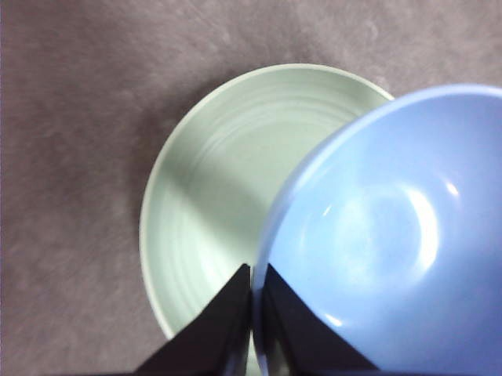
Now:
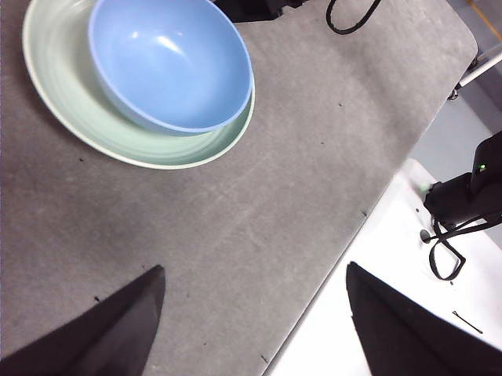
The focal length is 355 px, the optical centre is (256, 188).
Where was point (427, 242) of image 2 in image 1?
out of view
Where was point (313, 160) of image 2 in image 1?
out of view
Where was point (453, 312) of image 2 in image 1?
out of view
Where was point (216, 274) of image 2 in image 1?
out of view
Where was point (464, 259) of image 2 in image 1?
out of view
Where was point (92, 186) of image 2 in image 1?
out of view
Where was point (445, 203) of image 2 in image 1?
out of view
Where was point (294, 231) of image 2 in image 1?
out of view
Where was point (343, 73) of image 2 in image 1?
out of view
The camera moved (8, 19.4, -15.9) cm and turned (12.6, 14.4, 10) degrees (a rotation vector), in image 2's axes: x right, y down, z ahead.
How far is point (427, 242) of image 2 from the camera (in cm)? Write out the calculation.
Same point in image 1: out of view, so can't triangulate
Depth ≈ 49.4 cm
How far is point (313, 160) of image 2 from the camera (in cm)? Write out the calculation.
Same point in image 1: out of view, so can't triangulate
Depth ≈ 45.1 cm
